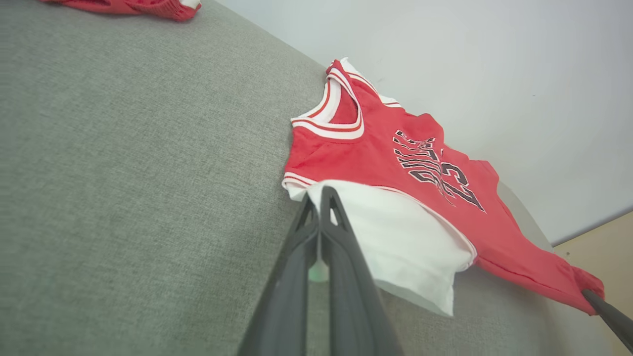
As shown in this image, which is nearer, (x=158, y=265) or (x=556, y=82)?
(x=158, y=265)

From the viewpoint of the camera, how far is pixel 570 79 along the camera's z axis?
596mm

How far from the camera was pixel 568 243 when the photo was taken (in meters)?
1.04

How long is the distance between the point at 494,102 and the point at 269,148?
72.9 cm

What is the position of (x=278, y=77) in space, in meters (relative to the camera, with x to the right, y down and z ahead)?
(-0.044, -0.131, 0.280)

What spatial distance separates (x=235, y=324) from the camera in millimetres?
129

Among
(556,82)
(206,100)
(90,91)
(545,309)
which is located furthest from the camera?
(556,82)

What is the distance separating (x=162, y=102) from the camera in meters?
0.18

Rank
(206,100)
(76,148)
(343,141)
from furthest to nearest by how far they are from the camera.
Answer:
(343,141)
(206,100)
(76,148)

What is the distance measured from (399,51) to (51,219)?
0.66 meters

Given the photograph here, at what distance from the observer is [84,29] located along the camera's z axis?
17.9 cm

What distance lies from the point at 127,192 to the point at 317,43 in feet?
1.81

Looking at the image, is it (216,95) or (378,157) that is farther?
(378,157)

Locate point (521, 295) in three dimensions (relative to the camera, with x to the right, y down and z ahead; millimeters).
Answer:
(265, 139, 294)

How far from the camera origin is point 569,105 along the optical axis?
64.5 centimetres

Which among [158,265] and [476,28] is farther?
[476,28]

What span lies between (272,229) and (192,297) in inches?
2.46

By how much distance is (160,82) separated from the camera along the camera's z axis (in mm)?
186

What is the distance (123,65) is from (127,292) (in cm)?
17.1

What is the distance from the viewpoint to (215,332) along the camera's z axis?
0.12 metres

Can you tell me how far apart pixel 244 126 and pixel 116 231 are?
0.12 m

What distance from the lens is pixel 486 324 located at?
23.1 cm

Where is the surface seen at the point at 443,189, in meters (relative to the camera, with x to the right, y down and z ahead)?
(0.163, 0.002, 0.300)
